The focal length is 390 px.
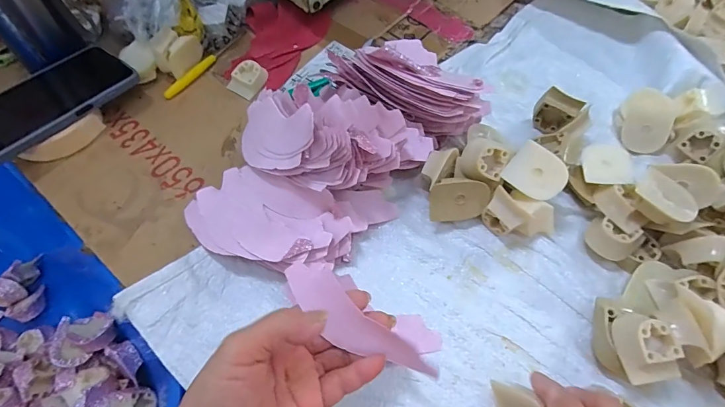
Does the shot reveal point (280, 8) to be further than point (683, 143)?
Yes

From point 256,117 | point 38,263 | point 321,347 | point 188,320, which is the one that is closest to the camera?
point 321,347

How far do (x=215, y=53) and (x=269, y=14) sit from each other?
86mm

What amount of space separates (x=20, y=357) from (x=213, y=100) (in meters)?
0.41

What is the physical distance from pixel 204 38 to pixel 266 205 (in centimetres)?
25.7

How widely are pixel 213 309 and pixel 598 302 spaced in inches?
12.99

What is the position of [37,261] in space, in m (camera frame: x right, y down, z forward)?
(-0.468, 0.083, 0.560)

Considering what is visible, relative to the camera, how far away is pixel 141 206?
0.38m

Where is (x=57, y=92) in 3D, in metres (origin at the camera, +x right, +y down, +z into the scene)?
(-0.355, -0.129, 0.454)

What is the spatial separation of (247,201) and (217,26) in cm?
25.1

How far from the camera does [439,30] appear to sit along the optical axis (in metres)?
0.52

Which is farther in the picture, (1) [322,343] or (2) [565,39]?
(2) [565,39]

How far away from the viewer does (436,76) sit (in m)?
0.37

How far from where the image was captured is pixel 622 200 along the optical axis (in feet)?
1.14

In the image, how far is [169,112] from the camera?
1.459ft

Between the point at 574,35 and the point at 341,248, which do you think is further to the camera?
the point at 574,35

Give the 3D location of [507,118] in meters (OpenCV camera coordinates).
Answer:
(0.168, -0.098, 0.449)

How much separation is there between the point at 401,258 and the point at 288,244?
0.11 meters

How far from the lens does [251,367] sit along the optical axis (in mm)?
214

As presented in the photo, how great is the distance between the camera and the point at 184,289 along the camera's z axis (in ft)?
1.10

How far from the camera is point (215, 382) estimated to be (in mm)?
207

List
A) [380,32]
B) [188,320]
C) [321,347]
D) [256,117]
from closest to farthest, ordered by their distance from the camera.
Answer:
[321,347] → [188,320] → [256,117] → [380,32]

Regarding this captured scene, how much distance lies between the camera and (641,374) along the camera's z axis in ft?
0.94
